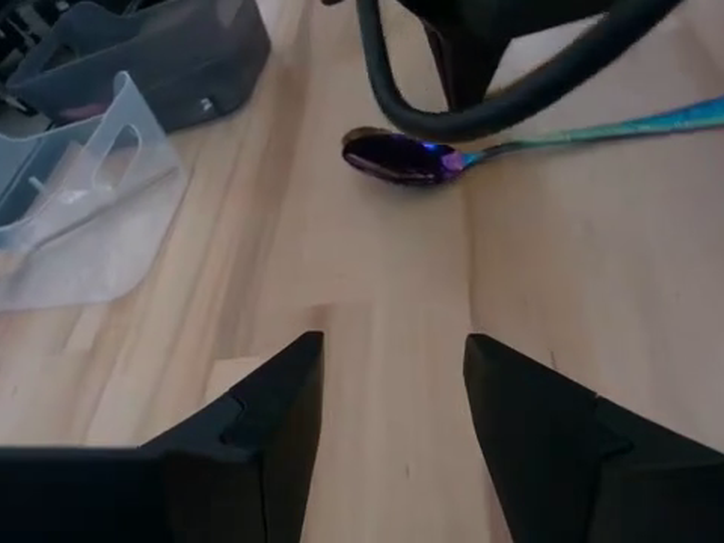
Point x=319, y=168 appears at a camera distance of 32.4 cm.
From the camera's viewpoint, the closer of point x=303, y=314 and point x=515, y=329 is point x=515, y=329.
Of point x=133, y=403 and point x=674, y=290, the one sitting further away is point x=133, y=403.
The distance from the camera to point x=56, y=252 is 34.1 cm.
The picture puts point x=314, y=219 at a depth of 29.7 cm.
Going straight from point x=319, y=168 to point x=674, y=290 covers 21.5 cm.
